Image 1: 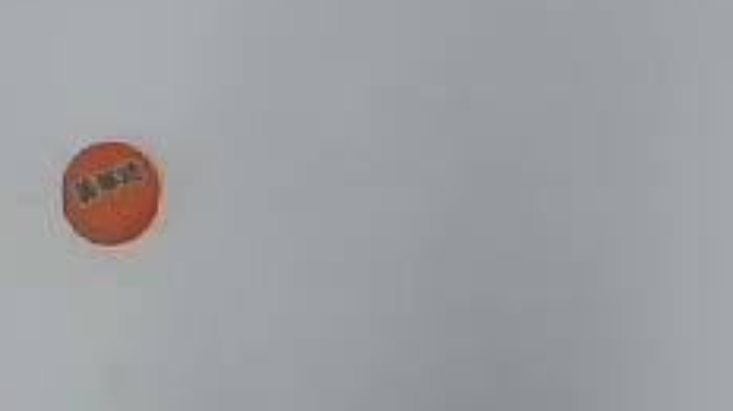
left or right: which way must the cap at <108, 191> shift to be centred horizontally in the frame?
right
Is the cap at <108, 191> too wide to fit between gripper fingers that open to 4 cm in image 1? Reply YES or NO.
NO
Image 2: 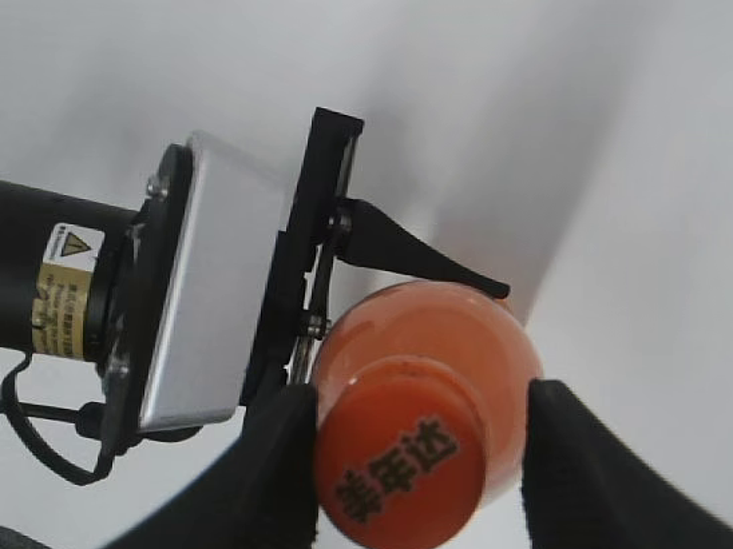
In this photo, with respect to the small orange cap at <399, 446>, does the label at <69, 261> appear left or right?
left
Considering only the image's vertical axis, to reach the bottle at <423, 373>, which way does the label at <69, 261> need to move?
down
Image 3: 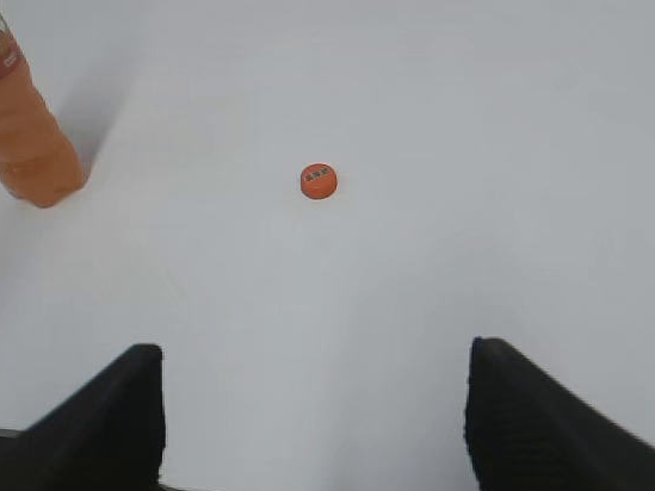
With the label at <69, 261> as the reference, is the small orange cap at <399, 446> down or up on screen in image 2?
down
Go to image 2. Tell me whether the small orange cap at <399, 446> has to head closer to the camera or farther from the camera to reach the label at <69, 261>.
farther
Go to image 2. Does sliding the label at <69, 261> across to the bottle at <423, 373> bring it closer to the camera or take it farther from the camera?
closer
